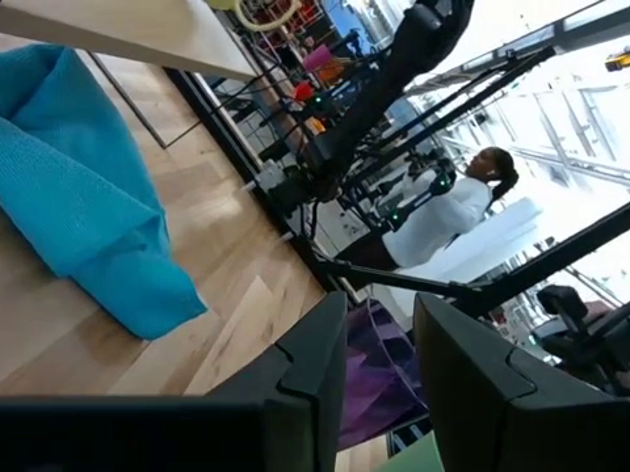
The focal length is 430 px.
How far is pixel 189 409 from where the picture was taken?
36mm

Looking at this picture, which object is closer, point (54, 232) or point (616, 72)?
point (54, 232)

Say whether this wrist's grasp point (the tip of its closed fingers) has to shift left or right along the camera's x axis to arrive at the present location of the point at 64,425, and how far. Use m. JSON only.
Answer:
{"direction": "left", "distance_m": 0.040}

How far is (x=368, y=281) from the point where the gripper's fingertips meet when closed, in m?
0.695

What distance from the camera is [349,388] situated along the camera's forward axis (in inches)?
10.59

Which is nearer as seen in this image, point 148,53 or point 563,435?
point 563,435

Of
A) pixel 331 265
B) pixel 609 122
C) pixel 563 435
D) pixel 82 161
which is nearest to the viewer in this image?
pixel 563 435

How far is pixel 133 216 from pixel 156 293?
0.057 metres

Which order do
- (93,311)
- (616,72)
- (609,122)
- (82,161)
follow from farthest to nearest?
(609,122), (616,72), (82,161), (93,311)

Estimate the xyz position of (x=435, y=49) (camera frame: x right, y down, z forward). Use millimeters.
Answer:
(168, -261, 582)

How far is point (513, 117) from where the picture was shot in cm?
453.6

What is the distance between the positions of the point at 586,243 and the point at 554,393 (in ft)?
2.578

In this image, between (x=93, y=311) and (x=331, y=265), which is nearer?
(x=93, y=311)

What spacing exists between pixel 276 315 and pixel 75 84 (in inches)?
13.35

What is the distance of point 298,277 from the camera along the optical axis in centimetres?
72.4

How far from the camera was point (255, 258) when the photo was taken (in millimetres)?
609

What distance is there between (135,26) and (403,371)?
0.260m

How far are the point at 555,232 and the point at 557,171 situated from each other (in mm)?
912

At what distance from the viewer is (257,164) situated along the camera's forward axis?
819mm

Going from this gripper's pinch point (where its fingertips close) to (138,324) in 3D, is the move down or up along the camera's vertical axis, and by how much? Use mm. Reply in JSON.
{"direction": "down", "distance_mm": 44}

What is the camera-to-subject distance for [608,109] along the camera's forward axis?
137.49 inches

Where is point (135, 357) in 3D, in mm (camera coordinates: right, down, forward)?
(-127, 87, 312)

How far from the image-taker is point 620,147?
3.577 m

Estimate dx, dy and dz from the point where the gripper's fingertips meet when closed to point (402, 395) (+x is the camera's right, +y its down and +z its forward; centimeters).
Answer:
(3.6, 7.9, 15.1)

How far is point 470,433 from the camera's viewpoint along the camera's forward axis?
0.228 ft

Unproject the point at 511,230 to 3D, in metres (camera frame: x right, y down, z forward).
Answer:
(1.814, -0.054, 3.792)

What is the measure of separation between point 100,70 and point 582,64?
156.77 inches
